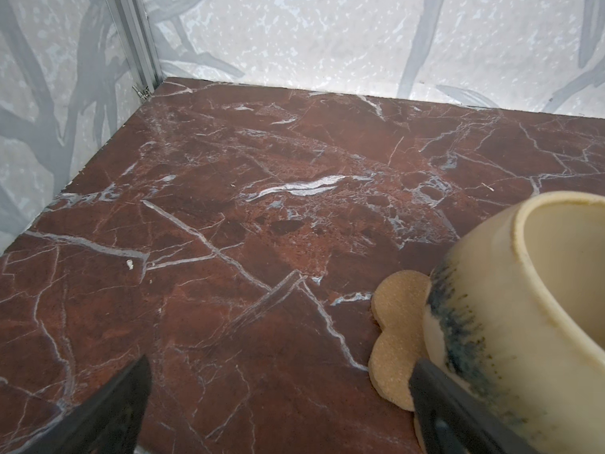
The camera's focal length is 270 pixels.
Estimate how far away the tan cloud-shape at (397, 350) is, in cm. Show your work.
Physical span ≈ 8.0 cm
Opposite edges: (395, 405), (401, 270)
Span in pixels = √((401 - 395)² + (405 - 270)²) = 135 px
Distance from the camera = focal length × physical span / span in pixels = 270 × 8.0 / 135 = 16.0 cm
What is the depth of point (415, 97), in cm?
40.3
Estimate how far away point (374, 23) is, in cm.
35.2
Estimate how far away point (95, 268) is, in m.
0.20
